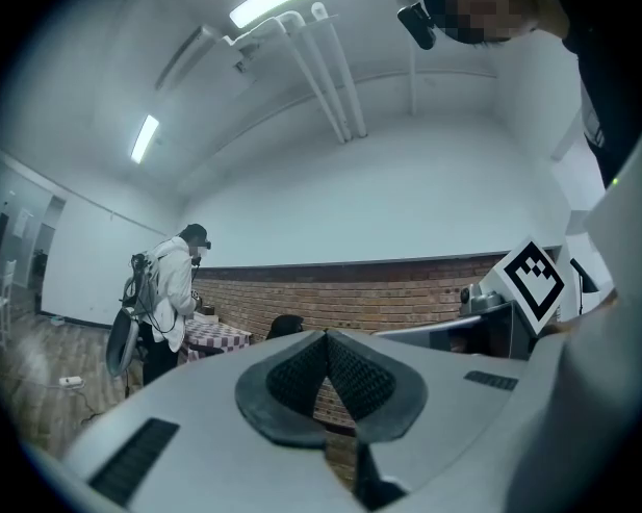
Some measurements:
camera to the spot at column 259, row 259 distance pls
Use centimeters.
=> 148.1
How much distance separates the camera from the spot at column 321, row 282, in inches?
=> 51.9
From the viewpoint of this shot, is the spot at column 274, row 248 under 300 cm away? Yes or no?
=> Yes.
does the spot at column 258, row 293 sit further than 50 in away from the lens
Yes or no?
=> Yes.
